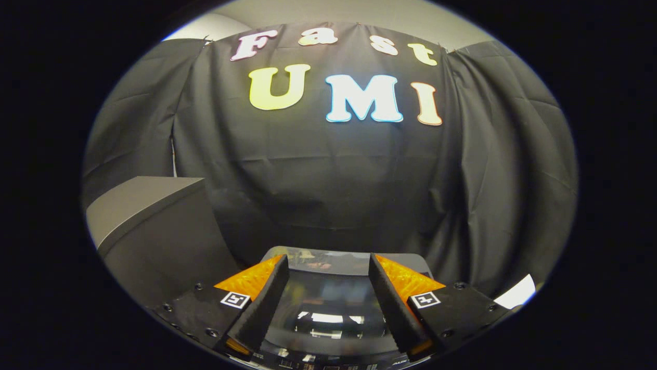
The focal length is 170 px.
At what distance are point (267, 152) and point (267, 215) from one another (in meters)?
0.29

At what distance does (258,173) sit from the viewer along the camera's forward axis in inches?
23.74

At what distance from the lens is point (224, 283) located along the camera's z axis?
75 mm

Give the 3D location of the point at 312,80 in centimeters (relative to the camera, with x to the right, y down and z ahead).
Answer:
(-6.6, -46.9, 52.9)

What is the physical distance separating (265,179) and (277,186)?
0.06 meters

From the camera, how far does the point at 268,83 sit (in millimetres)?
523

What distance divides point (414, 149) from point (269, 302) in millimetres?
683

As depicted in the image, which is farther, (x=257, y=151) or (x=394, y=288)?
(x=257, y=151)

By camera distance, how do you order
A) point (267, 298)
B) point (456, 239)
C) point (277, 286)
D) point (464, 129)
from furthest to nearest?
1. point (456, 239)
2. point (464, 129)
3. point (277, 286)
4. point (267, 298)

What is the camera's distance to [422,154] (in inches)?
23.37

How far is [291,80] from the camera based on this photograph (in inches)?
20.74

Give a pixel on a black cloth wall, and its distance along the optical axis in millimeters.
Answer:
(328, 174), 607 millimeters

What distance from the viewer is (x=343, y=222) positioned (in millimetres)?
646

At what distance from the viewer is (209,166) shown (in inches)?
22.78

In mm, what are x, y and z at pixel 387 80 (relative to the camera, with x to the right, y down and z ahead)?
(234, -489, 518)

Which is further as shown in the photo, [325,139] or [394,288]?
[325,139]

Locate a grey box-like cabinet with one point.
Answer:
(151,226)

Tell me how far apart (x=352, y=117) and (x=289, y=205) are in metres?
0.45

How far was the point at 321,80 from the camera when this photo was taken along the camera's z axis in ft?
1.74
